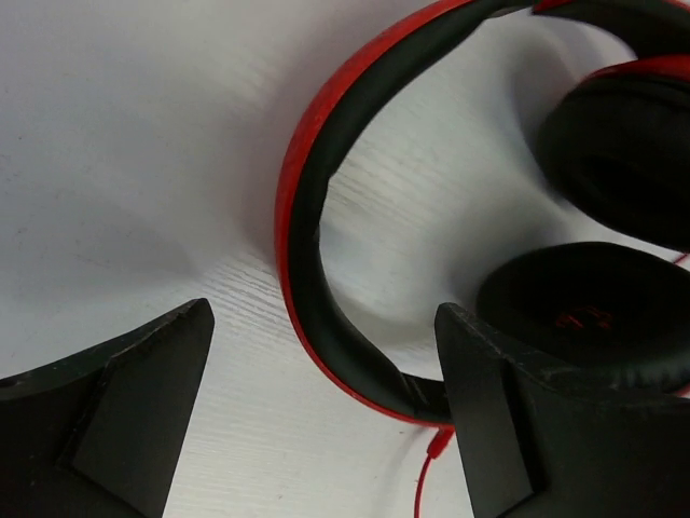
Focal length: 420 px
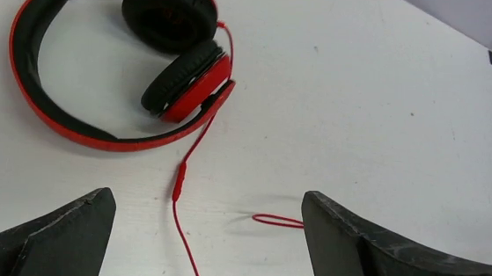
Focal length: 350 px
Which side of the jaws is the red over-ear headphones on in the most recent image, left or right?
left
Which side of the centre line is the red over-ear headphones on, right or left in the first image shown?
right
